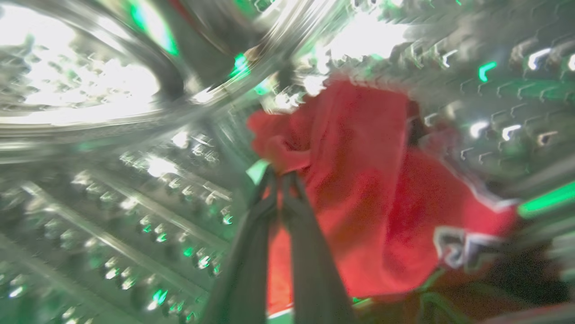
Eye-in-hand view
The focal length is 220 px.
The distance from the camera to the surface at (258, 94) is 28.9 cm.
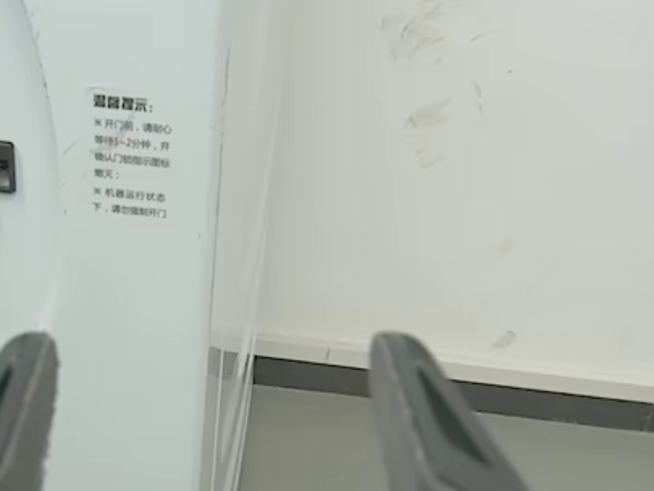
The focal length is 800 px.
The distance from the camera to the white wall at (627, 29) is 88.3 cm.
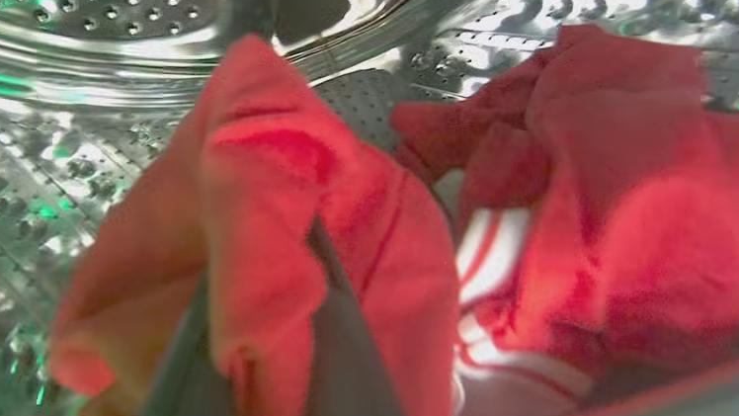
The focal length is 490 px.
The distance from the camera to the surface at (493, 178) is 20.1 cm.
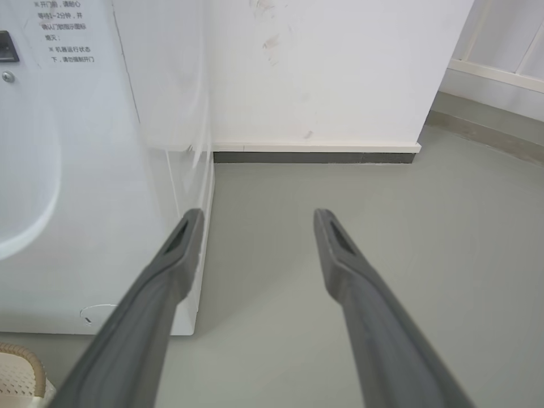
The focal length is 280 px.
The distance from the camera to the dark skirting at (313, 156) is 95.8 cm.
